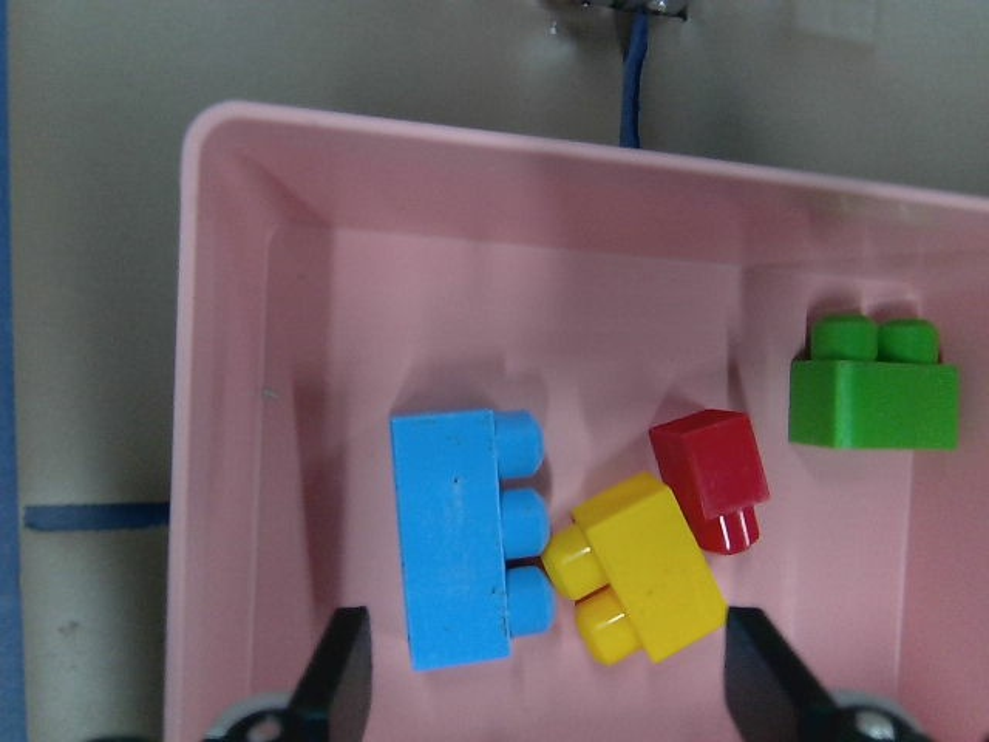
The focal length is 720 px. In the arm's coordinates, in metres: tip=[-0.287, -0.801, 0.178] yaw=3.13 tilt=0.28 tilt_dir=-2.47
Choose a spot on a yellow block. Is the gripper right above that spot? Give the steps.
Yellow block: pixel (629, 540)
Where the gripper would land: (465, 539)
Offset right in the image ~ 0.069 m
Offset up in the image ~ -0.004 m
Image right, in the arm's axes = (cos(yaw), sin(yaw)) = (cos(3.13), sin(3.13)) = (-1.000, 0.012)
Image up, in the arm's axes = (-sin(yaw), cos(yaw)) = (-0.012, -1.000)
Move = offset right * image right + offset up * image up = 0.069 * (-1.000, 0.012) + (-0.004) * (-0.012, -1.000) = (-0.069, 0.005) m
Goal = tip + move = (-0.287, -0.801) + (-0.069, 0.005) = (-0.356, -0.796) m
Distance to move = sqrt((-0.069)**2 + 0.005**2) = 0.069 m
Lined up (within 0.02 m)? 0.069 >= 0.02, so no
